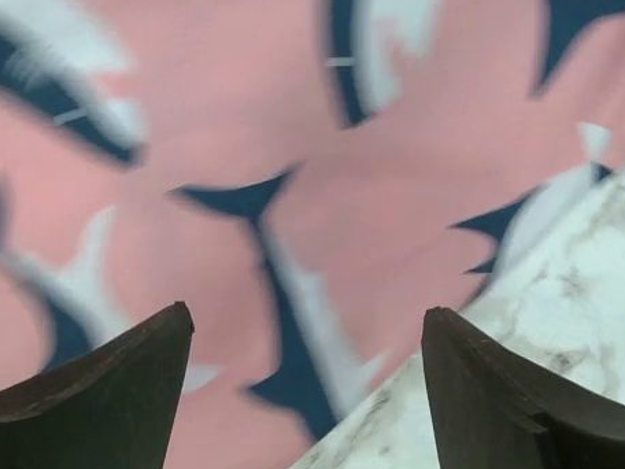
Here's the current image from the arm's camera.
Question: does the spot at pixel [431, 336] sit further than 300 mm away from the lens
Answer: No.

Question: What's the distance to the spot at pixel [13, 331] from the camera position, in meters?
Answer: 0.211 m.

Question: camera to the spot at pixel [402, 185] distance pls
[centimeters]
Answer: 21.2 cm.

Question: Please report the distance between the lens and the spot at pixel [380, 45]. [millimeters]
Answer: 204 mm.

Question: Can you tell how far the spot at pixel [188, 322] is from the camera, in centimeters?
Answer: 14.8 cm.

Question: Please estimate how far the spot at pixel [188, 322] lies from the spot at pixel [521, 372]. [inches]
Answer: 3.6 in.

